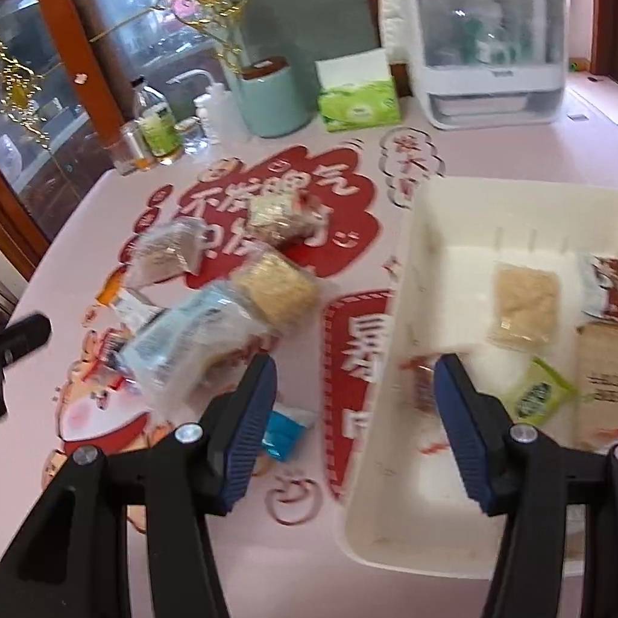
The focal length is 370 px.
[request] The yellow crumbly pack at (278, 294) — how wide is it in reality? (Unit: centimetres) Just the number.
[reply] 6
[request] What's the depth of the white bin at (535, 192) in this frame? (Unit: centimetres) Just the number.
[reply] 31
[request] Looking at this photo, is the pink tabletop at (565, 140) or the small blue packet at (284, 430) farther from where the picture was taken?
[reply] pink tabletop
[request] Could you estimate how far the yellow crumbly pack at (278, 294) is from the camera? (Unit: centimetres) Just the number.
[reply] 35
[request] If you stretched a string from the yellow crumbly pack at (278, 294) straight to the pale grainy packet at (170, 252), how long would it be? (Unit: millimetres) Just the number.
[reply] 173
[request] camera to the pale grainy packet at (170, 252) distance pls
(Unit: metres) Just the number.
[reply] 0.42
